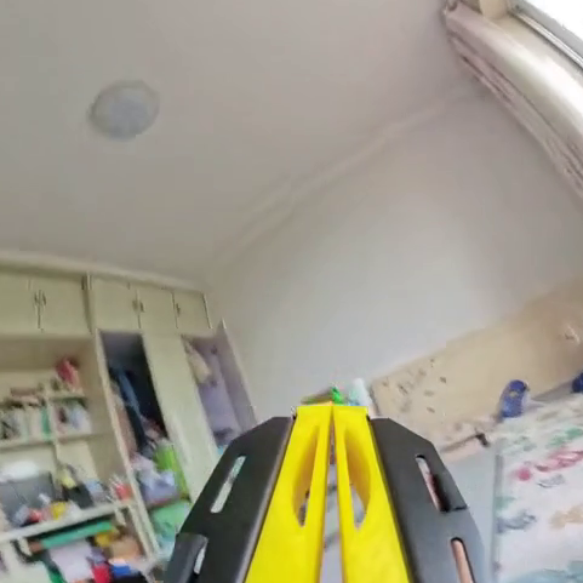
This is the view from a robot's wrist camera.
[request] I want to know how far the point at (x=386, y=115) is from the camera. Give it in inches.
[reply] Estimated at 135.0 in.
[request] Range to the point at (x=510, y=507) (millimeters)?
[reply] Looks like 566 mm.
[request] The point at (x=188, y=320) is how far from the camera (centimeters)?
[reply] Roughly 412.1 cm from the viewpoint.
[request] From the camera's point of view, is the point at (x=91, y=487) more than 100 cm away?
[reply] yes
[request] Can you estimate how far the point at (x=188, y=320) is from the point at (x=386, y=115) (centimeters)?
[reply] Around 313.2 cm.
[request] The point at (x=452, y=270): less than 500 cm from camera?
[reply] yes
